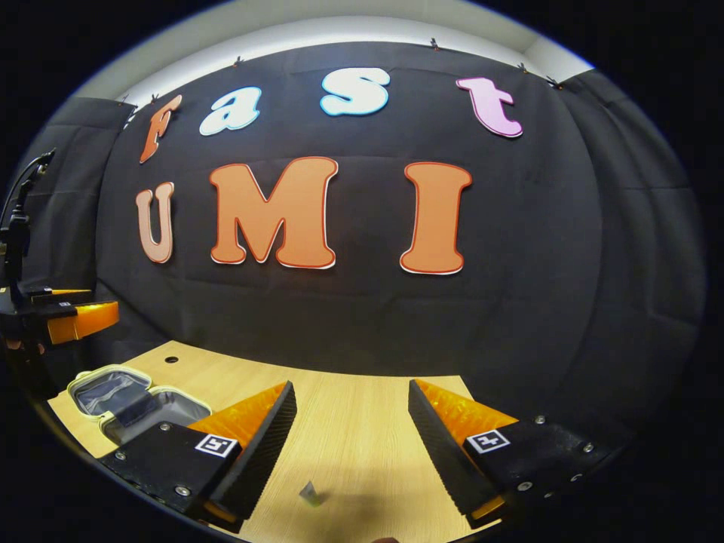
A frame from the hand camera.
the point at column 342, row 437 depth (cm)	42.6
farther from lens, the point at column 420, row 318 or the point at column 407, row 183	point at column 420, row 318
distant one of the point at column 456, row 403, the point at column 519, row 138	point at column 519, row 138
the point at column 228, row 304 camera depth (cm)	66.1
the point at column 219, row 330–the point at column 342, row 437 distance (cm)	55.5
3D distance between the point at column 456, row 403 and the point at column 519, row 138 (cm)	72.9
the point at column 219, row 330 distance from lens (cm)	69.7
